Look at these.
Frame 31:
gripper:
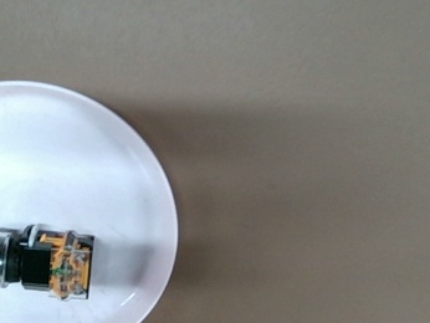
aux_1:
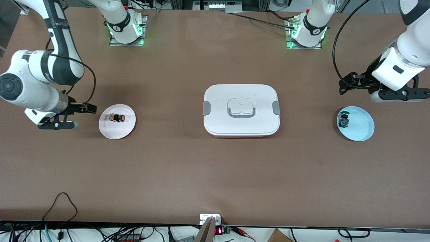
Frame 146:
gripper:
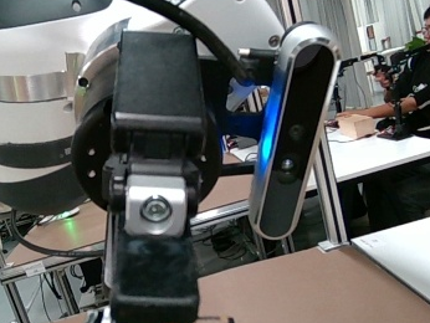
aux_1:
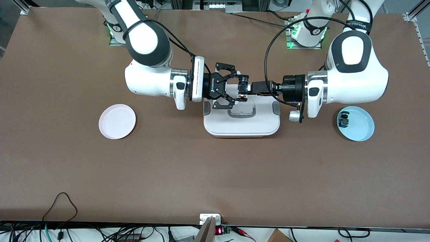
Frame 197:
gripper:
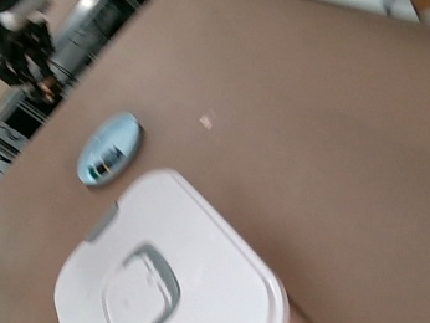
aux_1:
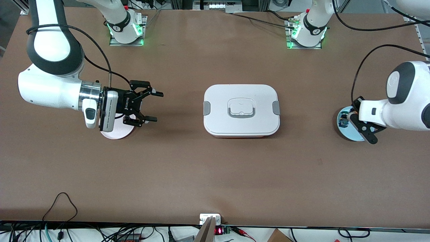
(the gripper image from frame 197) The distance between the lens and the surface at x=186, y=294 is 457mm.
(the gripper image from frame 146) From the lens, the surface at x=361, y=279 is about 1089mm away.
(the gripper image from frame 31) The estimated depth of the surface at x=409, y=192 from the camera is 332mm.
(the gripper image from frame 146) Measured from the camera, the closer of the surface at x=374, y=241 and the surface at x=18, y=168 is the surface at x=18, y=168.
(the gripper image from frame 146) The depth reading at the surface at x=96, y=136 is 215mm.
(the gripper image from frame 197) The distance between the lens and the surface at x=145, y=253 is 532mm.
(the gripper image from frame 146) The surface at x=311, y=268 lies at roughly 1202mm from the camera.
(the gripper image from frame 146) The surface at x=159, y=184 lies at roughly 128mm from the camera.
